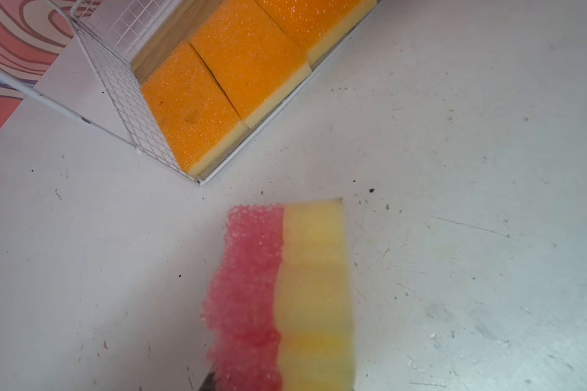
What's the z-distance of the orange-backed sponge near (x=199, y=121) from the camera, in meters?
0.250 m
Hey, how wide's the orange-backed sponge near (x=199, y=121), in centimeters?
6.8 cm
